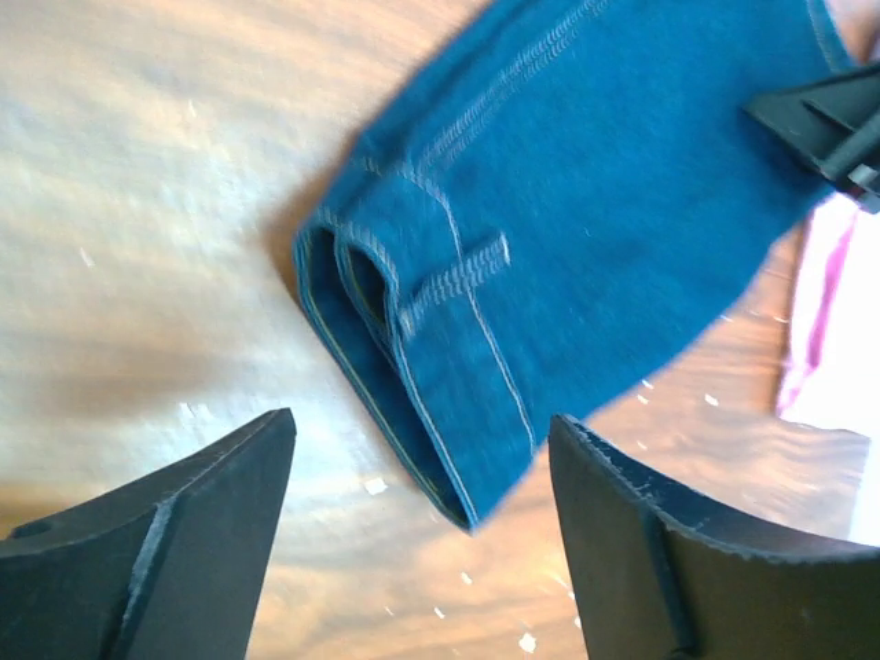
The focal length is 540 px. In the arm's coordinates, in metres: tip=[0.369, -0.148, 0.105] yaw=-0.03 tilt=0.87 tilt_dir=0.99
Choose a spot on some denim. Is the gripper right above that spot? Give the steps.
Denim: pixel (567, 195)
Going straight down, the gripper lands at: (308, 367)
Error right in the image ≈ 0.125 m
Error up in the image ≈ 0.078 m
Image right, in the arm's axes = (cos(yaw), sin(yaw)) = (cos(-0.03), sin(-0.03)) = (1.000, -0.030)
Image up, in the arm's axes = (-sin(yaw), cos(yaw)) = (0.030, 1.000)
Move = error right · image right + error up · image up = 0.125 · (1.000, -0.030) + 0.078 · (0.030, 1.000) = (0.127, 0.074) m
Goal = tip + move = (0.369, -0.148) + (0.127, 0.074) = (0.496, -0.074) m
Distance to move = √(0.127² + 0.074²) = 0.147 m
Lined up (within 0.02 m)? 0.147 ≥ 0.02, so no
